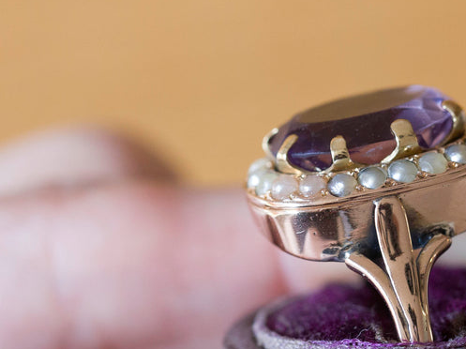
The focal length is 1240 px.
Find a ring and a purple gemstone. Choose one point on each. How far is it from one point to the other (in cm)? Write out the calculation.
Ring: at (378, 189), depth ≈ 10.0 cm
Purple gemstone: at (364, 126), depth ≈ 10.5 cm
Gap across the image ≈ 0.6 cm
Depth gap = 10.5 − 10.0 = 0.5 cm
Distance = √(gap across the image² + depth gap²) = √(0.6² + 0.5²) = 0.8 cm
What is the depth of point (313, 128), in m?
0.107
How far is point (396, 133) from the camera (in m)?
0.103
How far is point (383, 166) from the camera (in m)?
0.101
